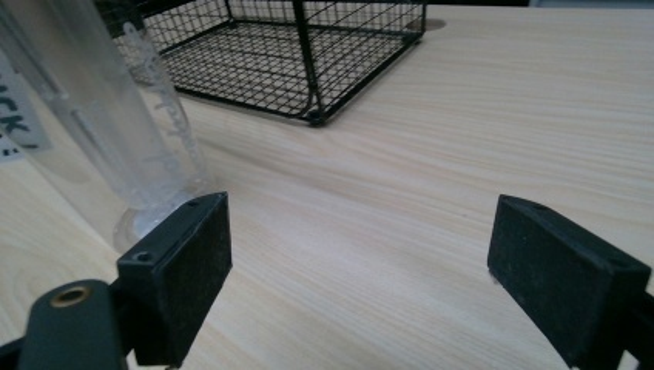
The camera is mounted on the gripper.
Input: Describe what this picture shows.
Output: A gripper's two fingers are open over a wooden-looking tabletop, with a clear plastic container on the left and a wire mesh basket behind.
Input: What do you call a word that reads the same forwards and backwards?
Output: A word that reads the same in both directions is called a palindrome.
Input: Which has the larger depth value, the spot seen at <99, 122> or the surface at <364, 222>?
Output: The surface at <364, 222>
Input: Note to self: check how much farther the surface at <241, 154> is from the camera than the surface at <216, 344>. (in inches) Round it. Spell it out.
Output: Four inches
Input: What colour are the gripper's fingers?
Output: Black
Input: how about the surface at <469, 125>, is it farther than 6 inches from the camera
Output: Yes
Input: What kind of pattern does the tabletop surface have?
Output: A streaky wood grain
